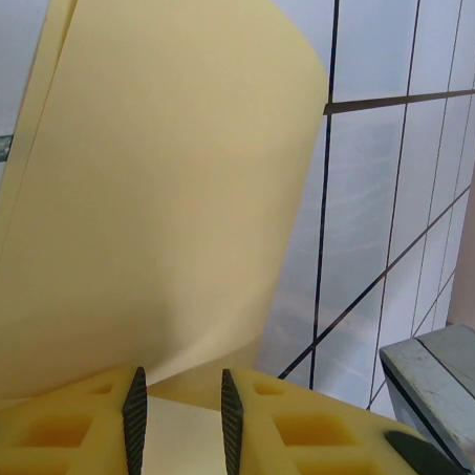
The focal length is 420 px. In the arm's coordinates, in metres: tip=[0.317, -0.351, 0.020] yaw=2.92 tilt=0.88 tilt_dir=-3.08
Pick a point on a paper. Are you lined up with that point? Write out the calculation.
Paper: pixel (145, 212)
Going straight down, the gripper lands at: (147, 367)
Gap right in the picture ≈ 0.000 m
Gap up in the picture ≈ 0.039 m
Picture right, in the arm's axes = (cos(yaw), sin(yaw)) = (cos(2.92), sin(2.92)) = (-0.976, 0.220)
Picture up, in the arm's axes = (-sin(yaw), cos(yaw)) = (-0.220, -0.976)
Move = gap right * picture right + gap up * picture up = 0.000 * (-0.976, 0.220) + 0.039 * (-0.220, -0.976) = (-0.009, -0.038) m
Goal = tip + move = (0.317, -0.351) + (-0.009, -0.038) = (0.308, -0.389) m
Distance to move = sqrt((-0.009)^2 + (-0.038)^2) = 0.039 m
Lined up (within 0.02 m)? 0.039 >= 0.02, so no
